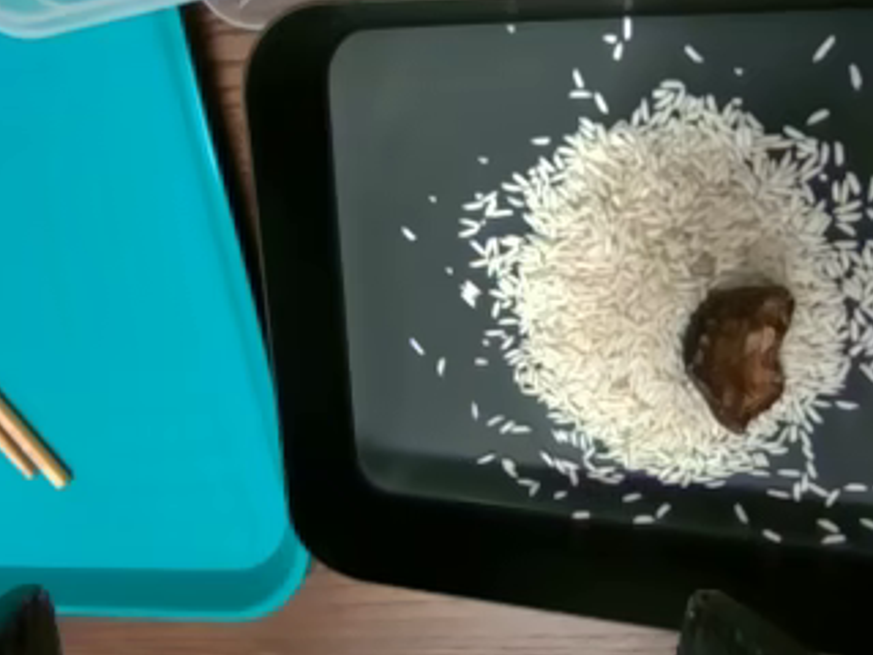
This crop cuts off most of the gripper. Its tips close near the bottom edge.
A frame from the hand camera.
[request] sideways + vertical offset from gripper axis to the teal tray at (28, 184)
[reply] Left: 13.0 cm / down: 2.4 cm.
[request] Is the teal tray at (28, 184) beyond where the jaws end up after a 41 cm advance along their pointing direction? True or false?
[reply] False.
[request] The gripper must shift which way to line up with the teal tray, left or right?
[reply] Left.
